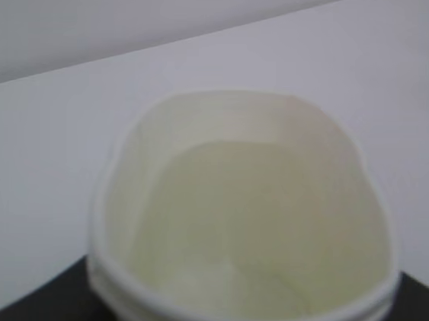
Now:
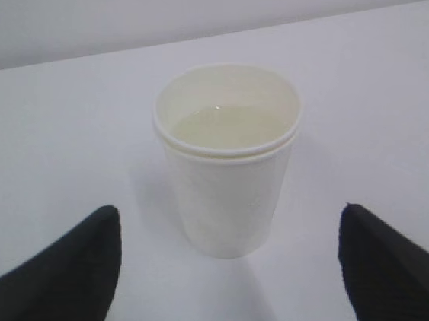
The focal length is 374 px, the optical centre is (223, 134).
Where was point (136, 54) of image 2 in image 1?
out of view
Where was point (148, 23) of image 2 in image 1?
[5, 52]
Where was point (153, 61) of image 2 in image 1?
[13, 102]
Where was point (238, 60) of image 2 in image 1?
[133, 89]
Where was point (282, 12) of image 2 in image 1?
[183, 27]
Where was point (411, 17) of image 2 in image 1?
[322, 23]
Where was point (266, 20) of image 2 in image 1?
[165, 37]
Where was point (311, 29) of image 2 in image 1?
[218, 44]
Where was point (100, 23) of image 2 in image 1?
out of view
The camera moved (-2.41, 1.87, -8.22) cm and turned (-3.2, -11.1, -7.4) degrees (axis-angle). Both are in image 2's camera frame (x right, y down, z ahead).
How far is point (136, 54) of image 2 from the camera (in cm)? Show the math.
Same point in image 1: out of view, so can't triangulate
Estimated depth ≈ 41.1 cm
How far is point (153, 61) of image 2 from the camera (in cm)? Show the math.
Same point in image 1: (13, 102)
Lens distortion: small
Without the rotation = (13, 102) rotated by (3.2, 11.1, 7.4) degrees = (105, 64)
Shift in x = 105 − 153 = -48 px
Pixels from centre = 105 − 223 = -118 px
Depth = (focal length × move right − pixels from centre × move ahead) / shift = (374 × (-2.41) − (-118) × (-8.22)) / (-48) = (-901.34 − 969.96) / (-48) = -1871.3 / (-48) = 39.0 cm
